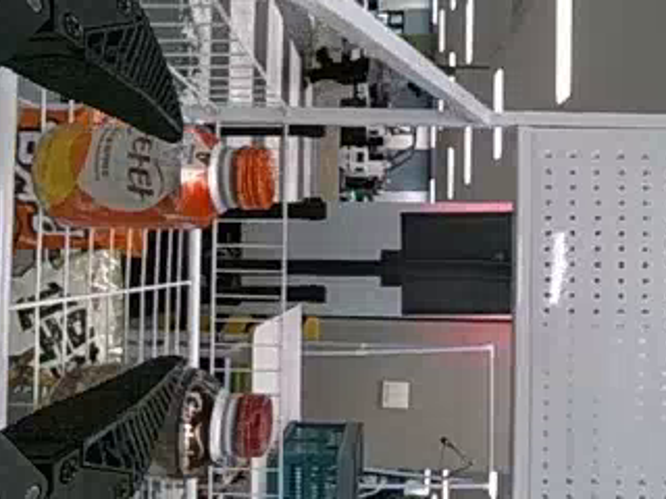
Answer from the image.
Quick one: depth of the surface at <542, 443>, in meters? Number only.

0.452

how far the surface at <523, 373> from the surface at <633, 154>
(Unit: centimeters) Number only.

25.5

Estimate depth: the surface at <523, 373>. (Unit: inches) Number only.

18.0

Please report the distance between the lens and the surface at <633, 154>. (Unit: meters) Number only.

0.447

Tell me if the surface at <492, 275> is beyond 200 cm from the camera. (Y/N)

N

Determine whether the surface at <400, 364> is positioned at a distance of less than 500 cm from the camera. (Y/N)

Y

